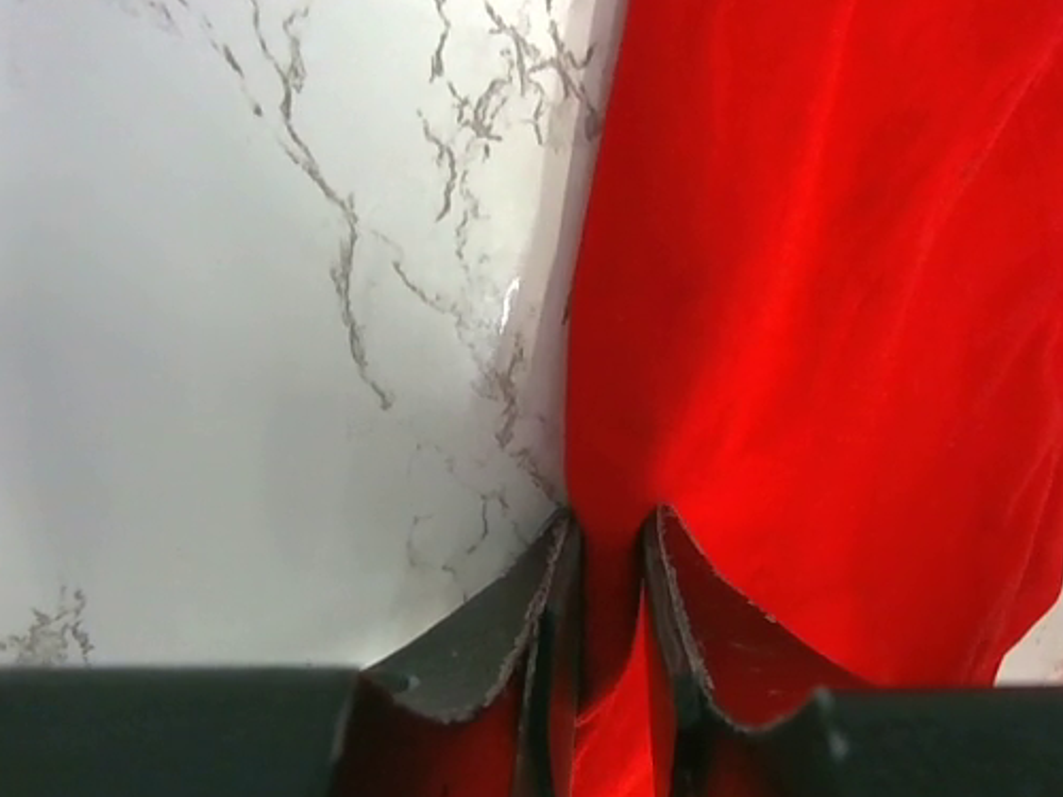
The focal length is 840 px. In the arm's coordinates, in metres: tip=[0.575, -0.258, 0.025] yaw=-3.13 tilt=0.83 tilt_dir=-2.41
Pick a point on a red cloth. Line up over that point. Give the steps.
Red cloth: pixel (915, 139)
Going straight down, the gripper lands at: (608, 523)
Offset right in the picture ≈ 0.081 m
Offset up in the picture ≈ 0.063 m
Picture right, in the arm's axes = (cos(yaw), sin(yaw)) = (cos(-3.13), sin(-3.13)) = (-1.000, -0.012)
Picture up, in the arm's axes = (-sin(yaw), cos(yaw)) = (0.012, -1.000)
Move = offset right × picture right + offset up × picture up = 0.081 × (-1.000, -0.012) + 0.063 × (0.012, -1.000) = (-0.080, -0.064) m
New position = tip + move = (0.575, -0.258) + (-0.080, -0.064) = (0.495, -0.322) m
Distance to move = √((-0.080)² + (-0.064)²) = 0.102 m
Lined up to begin with (within 0.02 m)? 0.102 ≥ 0.02, so no
